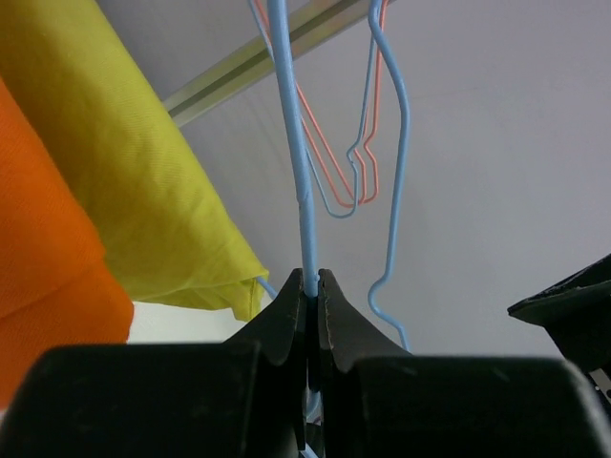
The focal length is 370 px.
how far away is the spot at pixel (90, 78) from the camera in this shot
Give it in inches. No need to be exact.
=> 7 in.
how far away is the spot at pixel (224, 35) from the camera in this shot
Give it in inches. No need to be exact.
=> 22 in.
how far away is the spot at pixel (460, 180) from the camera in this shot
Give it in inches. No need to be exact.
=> 23 in.
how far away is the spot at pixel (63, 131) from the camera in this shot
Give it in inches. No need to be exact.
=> 8 in.
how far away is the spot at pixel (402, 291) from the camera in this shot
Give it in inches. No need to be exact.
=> 28 in.
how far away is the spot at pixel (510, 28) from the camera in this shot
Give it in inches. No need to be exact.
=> 18 in.
